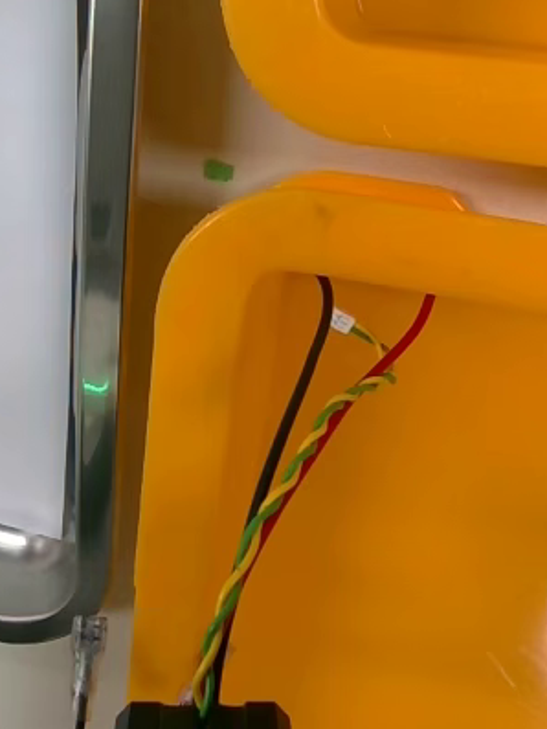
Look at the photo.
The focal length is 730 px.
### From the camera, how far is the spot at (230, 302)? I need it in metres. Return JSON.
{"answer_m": 0.134}

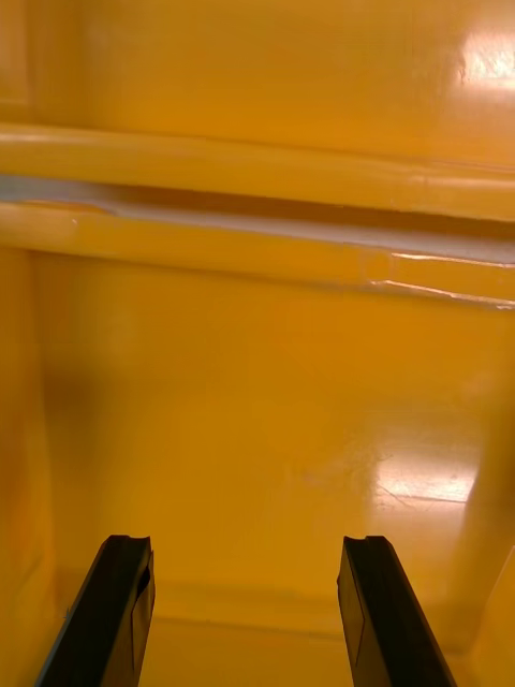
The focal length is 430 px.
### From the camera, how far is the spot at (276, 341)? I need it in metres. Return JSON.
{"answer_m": 0.224}

